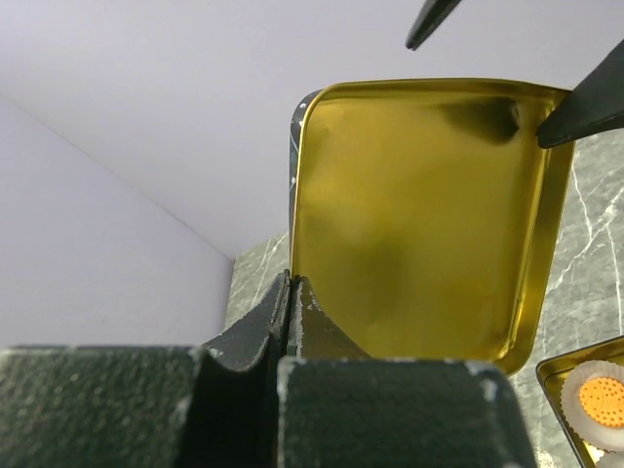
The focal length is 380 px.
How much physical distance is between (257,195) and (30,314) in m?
0.468

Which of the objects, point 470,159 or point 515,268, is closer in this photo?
point 470,159

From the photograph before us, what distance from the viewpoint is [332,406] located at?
0.102 ft

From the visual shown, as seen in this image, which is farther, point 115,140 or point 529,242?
point 115,140

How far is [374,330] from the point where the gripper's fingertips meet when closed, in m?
0.059

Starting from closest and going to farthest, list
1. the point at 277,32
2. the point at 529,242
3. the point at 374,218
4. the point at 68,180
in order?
the point at 374,218 → the point at 529,242 → the point at 277,32 → the point at 68,180

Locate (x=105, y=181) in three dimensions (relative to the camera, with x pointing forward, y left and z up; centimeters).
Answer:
(78.3, 42.3, 11.3)

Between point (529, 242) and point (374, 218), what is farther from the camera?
point (529, 242)

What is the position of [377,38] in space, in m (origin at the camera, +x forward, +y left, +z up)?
(0.606, -0.107, 0.316)

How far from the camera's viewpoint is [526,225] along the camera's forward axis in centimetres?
21.1

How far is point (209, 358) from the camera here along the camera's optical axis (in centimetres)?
4.0

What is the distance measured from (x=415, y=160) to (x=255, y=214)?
0.757m

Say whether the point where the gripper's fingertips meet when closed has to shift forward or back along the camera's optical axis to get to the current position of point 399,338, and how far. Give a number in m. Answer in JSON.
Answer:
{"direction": "forward", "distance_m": 0.048}

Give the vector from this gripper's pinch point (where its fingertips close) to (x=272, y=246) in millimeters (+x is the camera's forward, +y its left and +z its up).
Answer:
(777, 86, -6)

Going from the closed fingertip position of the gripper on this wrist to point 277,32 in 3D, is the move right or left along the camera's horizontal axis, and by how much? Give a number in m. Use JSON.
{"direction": "left", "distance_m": 0.047}

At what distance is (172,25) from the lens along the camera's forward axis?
1.946ft

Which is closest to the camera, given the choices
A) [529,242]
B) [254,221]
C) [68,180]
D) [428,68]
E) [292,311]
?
[292,311]

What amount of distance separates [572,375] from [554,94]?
1.156 ft

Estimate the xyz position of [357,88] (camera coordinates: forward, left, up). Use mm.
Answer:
(136, -17, 53)

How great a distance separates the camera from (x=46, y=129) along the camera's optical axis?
71.8cm

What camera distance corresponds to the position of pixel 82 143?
0.754 m

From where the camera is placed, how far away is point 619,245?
47.7 cm

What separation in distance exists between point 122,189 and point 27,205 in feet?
0.657

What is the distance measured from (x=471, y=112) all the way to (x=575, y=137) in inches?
2.24

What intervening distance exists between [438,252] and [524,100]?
3.36 inches

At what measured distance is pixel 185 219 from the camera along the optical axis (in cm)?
91.5

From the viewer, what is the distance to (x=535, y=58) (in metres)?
0.628
